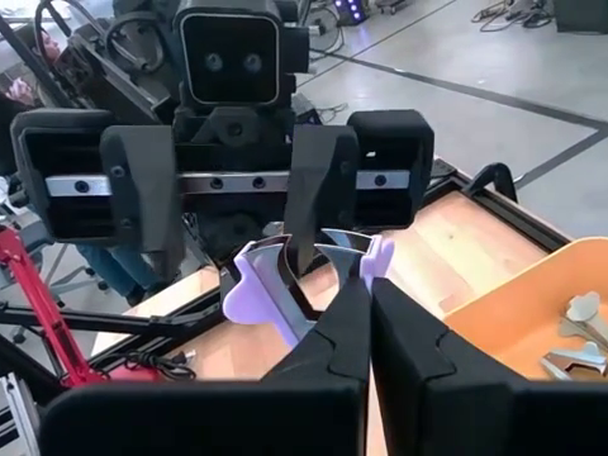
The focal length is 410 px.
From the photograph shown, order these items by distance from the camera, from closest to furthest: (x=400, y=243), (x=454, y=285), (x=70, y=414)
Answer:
1. (x=70, y=414)
2. (x=454, y=285)
3. (x=400, y=243)

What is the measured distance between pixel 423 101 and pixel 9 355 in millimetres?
3058

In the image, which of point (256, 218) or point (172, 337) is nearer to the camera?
point (256, 218)

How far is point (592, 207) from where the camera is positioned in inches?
62.08

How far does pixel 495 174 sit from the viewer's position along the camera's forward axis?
605mm

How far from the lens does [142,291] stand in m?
2.488

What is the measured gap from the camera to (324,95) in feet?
14.450

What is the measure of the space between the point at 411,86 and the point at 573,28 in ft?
4.103

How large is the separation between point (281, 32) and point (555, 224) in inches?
68.77

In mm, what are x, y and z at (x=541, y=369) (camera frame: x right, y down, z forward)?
(230, 136, 381)

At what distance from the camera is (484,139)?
2.315 metres

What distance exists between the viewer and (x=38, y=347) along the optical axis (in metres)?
0.666

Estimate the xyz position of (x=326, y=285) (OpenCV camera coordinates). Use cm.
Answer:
(3.6, 8.9, 64.2)

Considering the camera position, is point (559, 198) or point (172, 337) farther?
point (559, 198)

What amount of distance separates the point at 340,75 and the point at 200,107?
4903 millimetres

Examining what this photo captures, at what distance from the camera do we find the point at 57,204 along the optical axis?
20.1 cm

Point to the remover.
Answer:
(260,285)

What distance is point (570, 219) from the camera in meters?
1.579
